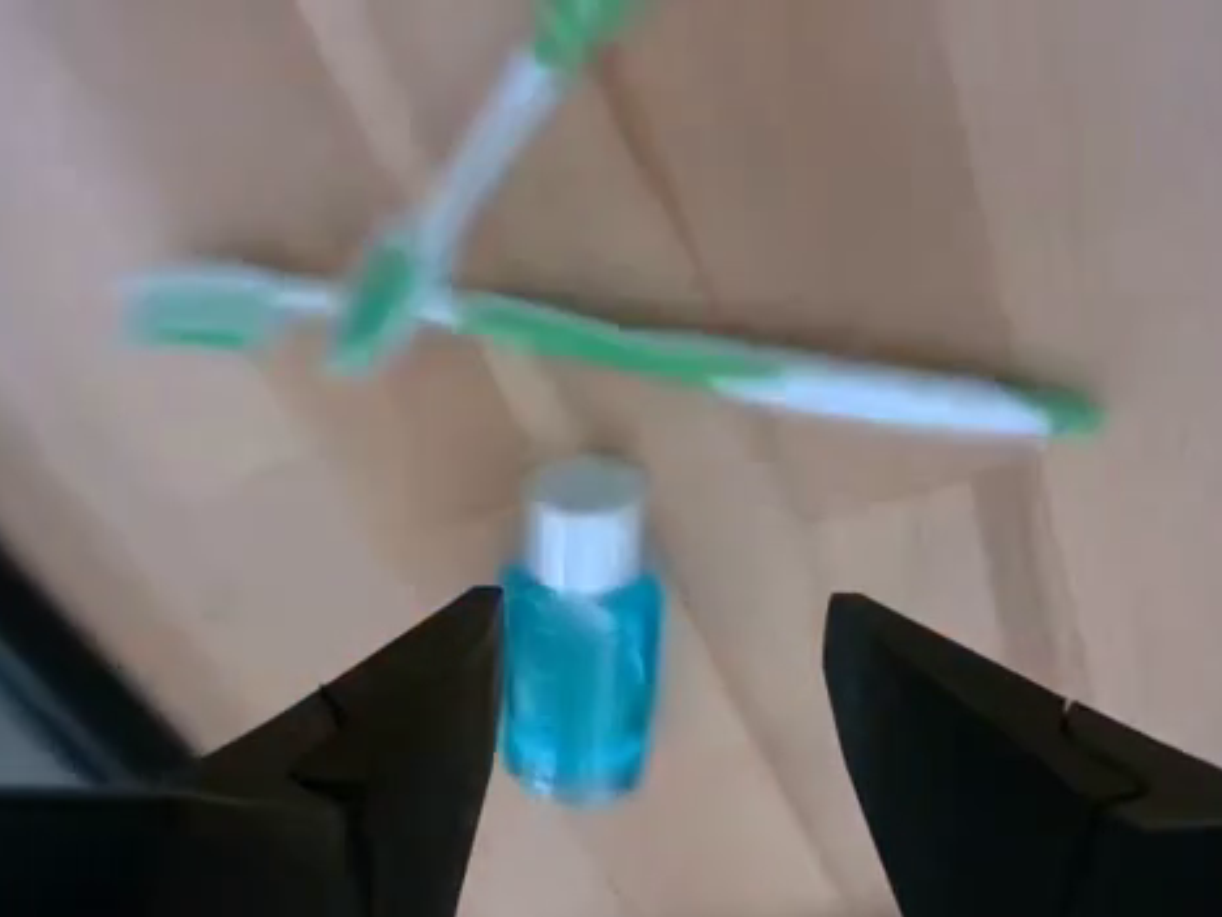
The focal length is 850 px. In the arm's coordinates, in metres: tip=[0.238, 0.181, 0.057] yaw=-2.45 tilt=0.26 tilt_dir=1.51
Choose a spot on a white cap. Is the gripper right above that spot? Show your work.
White cap: pixel (586, 495)
Going straight down, the gripper lands at: (695, 412)
Gap right in the image: about -0.019 m
Gap up in the image: about -0.012 m
Image right, in the arm's axes = (cos(yaw), sin(yaw)) = (cos(-2.45), sin(-2.45)) = (-0.770, -0.638)
Image up, in the arm's axes = (-sin(yaw), cos(yaw)) = (0.638, -0.770)
Move = gap right * image right + gap up * image up = -0.019 * (-0.770, -0.638) + (-0.012) * (0.638, -0.770) = (0.007, 0.021) m
Target = tip + move = (0.238, 0.181) + (0.007, 0.021) = (0.245, 0.202) m
Distance to move = sqrt(0.007^2 + 0.021^2) = 0.022 m
Lined up (within 0.02 m)? 0.022 >= 0.02, so no
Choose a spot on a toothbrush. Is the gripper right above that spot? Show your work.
Toothbrush: pixel (207, 304)
Going straight down, the gripper lands at: (695, 412)
Gap right in the image: about -0.095 m
Gap up in the image: about 0.019 m
Image right, in the arm's axes = (cos(yaw), sin(yaw)) = (cos(-2.45), sin(-2.45)) = (-0.770, -0.638)
Image up, in the arm's axes = (-sin(yaw), cos(yaw)) = (0.638, -0.770)
Move = gap right * image right + gap up * image up = -0.095 * (-0.770, -0.638) + 0.019 * (0.638, -0.770) = (0.085, 0.046) m
Target = tip + move = (0.238, 0.181) + (0.085, 0.046) = (0.323, 0.227) m
Distance to move = sqrt(0.085^2 + 0.046^2) = 0.097 m
Lined up (within 0.02 m)? 0.097 >= 0.02, so no
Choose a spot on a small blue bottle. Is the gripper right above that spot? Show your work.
Small blue bottle: pixel (580, 586)
Going straight down, the gripper lands at: (695, 412)
Gap right in the image: about -0.018 m
Gap up in the image: about -0.025 m
Image right, in the arm's axes = (cos(yaw), sin(yaw)) = (cos(-2.45), sin(-2.45)) = (-0.770, -0.638)
Image up, in the arm's axes = (-sin(yaw), cos(yaw)) = (0.638, -0.770)
Move = gap right * image right + gap up * image up = -0.018 * (-0.770, -0.638) + (-0.025) * (0.638, -0.770) = (-0.002, 0.031) m
Target = tip + move = (0.238, 0.181) + (-0.002, 0.031) = (0.236, 0.212) m
Distance to move = sqrt((-0.002)^2 + 0.031^2) = 0.031 m
Lined up (within 0.02 m)? 0.031 >= 0.02, so no
